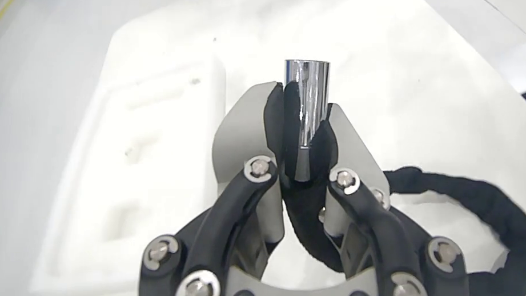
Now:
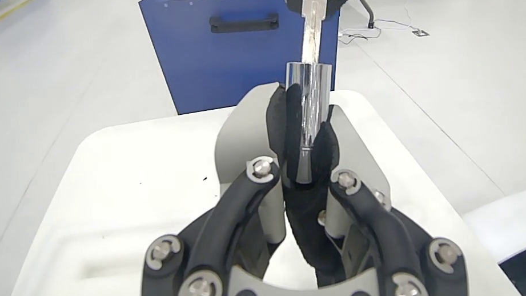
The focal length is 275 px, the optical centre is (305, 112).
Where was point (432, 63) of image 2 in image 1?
out of view
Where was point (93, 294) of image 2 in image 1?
[138, 120]
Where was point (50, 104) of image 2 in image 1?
[96, 42]
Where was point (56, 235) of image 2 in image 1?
[104, 92]
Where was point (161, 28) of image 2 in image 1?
out of view
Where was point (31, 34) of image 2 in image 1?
out of view
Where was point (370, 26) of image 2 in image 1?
out of view
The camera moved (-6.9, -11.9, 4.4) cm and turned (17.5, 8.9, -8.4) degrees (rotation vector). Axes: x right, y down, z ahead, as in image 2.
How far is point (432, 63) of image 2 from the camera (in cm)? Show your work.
Same point in image 1: out of view, so can't triangulate
Depth by eye ≈ 204.6 cm
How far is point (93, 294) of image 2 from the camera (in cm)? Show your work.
Same point in image 1: (138, 120)
Lens distortion: too large to triangulate
Depth by eye ≈ 28.3 cm
